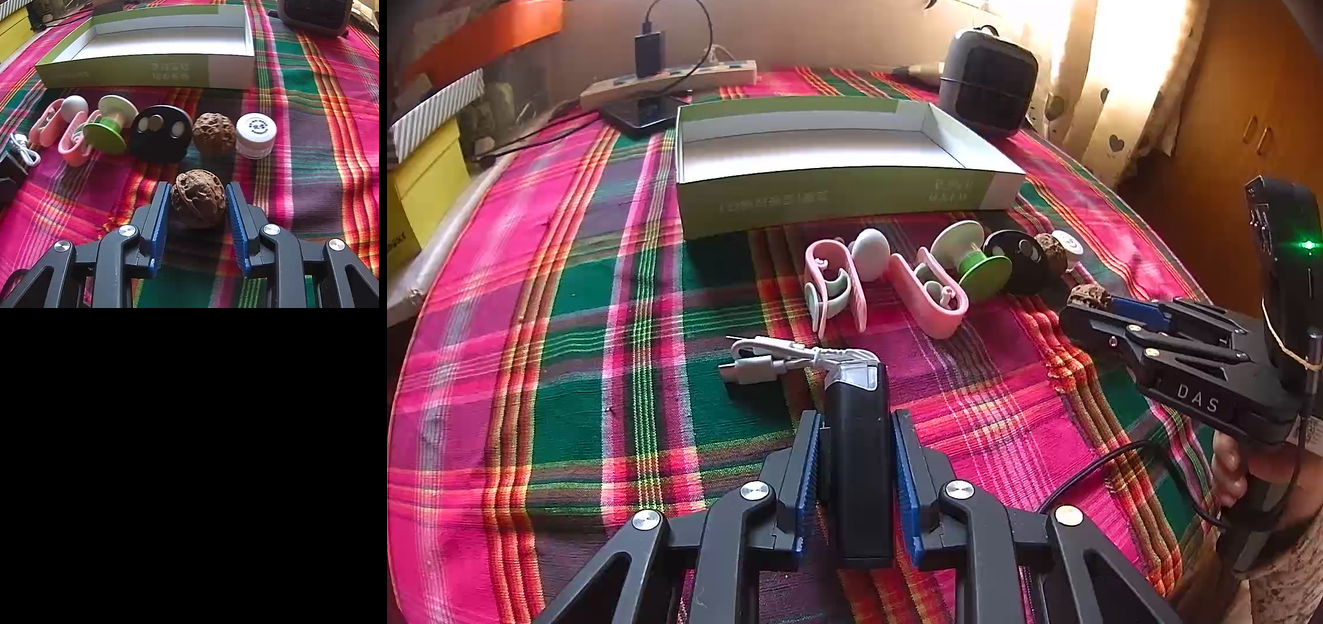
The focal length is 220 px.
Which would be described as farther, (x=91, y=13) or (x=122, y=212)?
(x=91, y=13)

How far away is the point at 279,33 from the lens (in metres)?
0.254

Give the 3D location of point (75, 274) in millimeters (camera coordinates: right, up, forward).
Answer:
(-43, -47, 66)

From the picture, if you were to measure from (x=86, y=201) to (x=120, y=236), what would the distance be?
2.81 inches

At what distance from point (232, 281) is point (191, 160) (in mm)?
82

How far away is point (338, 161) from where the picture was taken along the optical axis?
0.134 m

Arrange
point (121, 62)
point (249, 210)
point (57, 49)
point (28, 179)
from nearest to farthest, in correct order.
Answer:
1. point (249, 210)
2. point (28, 179)
3. point (121, 62)
4. point (57, 49)

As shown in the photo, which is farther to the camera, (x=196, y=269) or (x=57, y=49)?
(x=57, y=49)

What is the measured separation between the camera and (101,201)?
0.135 m

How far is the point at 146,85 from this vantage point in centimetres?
19.8

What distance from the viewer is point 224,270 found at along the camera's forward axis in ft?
0.344

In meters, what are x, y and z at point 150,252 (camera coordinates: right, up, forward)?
(-0.015, -0.038, 0.076)

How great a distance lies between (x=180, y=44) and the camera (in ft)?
0.800

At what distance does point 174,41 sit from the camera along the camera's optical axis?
25.0 cm

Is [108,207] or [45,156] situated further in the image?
[45,156]

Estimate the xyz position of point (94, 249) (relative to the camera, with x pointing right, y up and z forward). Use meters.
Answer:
(-0.038, -0.039, 0.076)

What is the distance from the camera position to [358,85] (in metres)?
0.180

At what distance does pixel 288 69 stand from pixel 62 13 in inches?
25.47

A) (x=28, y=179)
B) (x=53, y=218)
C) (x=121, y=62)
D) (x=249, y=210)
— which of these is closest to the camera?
(x=249, y=210)

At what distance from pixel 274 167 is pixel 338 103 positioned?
4.06 inches

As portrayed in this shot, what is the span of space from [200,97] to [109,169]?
97mm

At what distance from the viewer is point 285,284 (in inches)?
2.12
